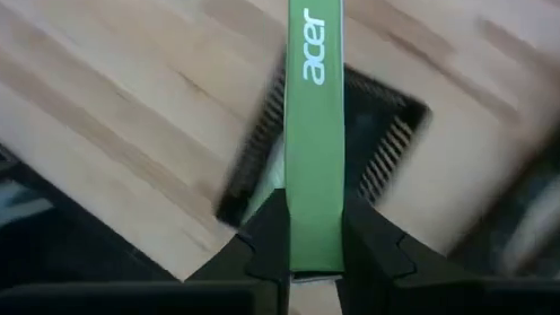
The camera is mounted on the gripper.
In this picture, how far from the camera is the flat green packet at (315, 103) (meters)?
0.099 meters
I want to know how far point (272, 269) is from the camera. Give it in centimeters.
6.4 centimeters
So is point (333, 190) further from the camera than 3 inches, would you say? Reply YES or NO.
YES
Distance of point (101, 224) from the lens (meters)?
0.399 meters
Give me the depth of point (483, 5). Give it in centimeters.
27.8 centimeters
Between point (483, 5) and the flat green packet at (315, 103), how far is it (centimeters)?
25.4 centimeters
